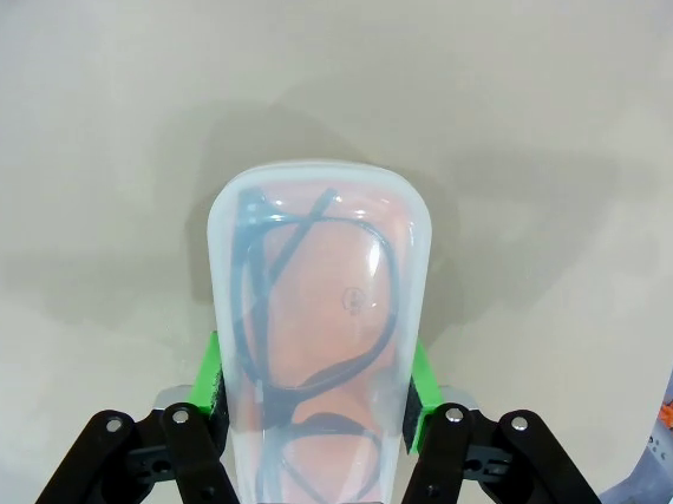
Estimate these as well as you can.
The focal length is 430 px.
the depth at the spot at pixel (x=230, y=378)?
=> 11.7 cm
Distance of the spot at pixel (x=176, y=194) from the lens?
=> 13.3 cm
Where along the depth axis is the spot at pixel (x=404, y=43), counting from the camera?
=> 11.8 cm
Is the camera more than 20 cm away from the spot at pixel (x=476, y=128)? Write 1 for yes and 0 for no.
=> 0
